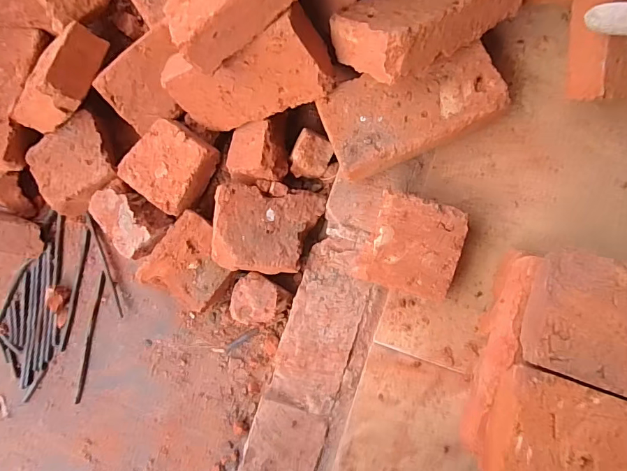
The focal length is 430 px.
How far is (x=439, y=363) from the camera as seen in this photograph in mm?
502

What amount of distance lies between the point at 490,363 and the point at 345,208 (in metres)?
0.237

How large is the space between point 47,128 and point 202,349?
14.45 inches

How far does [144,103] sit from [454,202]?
0.423m

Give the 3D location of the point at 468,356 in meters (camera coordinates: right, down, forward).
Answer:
(0.180, 0.141, 0.499)

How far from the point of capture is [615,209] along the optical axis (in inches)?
19.47

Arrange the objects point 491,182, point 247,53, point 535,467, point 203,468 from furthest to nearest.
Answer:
point 203,468
point 491,182
point 247,53
point 535,467

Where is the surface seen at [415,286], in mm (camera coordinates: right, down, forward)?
(110, 55, 464)

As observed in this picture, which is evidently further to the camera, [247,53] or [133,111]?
[133,111]

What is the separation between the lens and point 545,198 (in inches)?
19.80

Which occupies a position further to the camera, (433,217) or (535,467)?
(433,217)

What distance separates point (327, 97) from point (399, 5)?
0.119 meters

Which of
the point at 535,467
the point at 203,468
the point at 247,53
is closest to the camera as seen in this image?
the point at 535,467

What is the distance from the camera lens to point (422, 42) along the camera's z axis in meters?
0.423

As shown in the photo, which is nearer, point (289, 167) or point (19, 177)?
point (289, 167)

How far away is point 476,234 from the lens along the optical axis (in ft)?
1.672

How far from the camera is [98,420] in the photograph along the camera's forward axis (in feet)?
1.933

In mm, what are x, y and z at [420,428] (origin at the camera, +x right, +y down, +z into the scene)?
(124, 223, 498)

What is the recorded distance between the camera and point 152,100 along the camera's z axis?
574 millimetres

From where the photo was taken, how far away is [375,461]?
0.498 meters

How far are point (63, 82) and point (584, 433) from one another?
0.648 meters

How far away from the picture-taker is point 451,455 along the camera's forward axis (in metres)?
0.491

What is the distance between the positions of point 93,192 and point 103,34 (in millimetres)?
252
